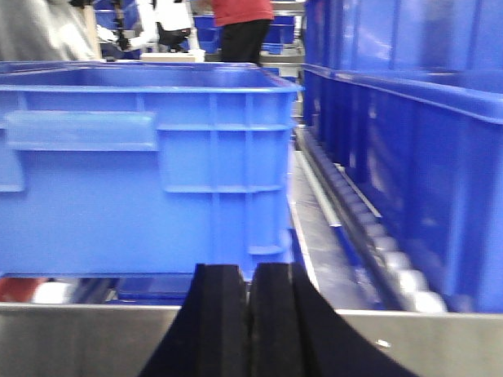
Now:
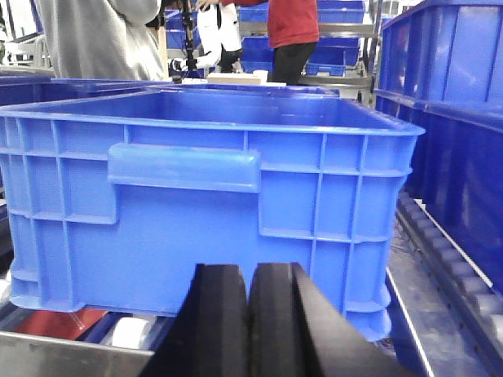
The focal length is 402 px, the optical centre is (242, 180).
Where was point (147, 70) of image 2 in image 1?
[74, 50]
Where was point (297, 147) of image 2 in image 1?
[190, 107]
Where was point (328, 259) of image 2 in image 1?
[230, 210]
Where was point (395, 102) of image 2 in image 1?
[315, 74]
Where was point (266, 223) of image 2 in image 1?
[170, 180]
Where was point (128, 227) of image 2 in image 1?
[36, 193]
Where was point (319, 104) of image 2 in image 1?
[239, 76]
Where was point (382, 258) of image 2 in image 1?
[280, 205]
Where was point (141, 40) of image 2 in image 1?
[65, 19]
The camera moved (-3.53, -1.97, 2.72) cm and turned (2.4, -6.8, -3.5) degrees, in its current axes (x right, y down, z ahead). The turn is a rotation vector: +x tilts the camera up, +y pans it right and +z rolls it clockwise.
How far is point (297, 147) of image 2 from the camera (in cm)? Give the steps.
Same point in image 1: (190, 107)
Lens distortion: small
Corrected for the turn = (190, 107) rotated by (-2.4, 6.8, 3.5) degrees = (242, 123)
Parallax in x = 242 - 297 = -55 px
Pixels from centre = 242 - 242 = 0 px
Depth = (focal length · move right - pixels from centre · move ahead) / parallax = (402 · (-3.53) - 0 · 2.72) / (-55) = (-1419.06 - 0) / (-55) = -1419.06 / (-55) = 25.8 cm
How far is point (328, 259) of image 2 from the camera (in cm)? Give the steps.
Same point in image 1: (230, 210)
Lens distortion: small
Corrected for the turn = (230, 210) rotated by (-2.4, 6.8, 3.5) degrees = (275, 228)
Parallax in x = 275 - 328 = -53 px
Pixels from centre = 275 - 242 = 33 px
Depth = (focal length · move right - pixels from centre · move ahead) / parallax = (402 · (-3.53) - 33 · 2.72) / (-53) = (-1419.06 - 89.76) / (-53) = -1508.82 / (-53) = 28.5 cm
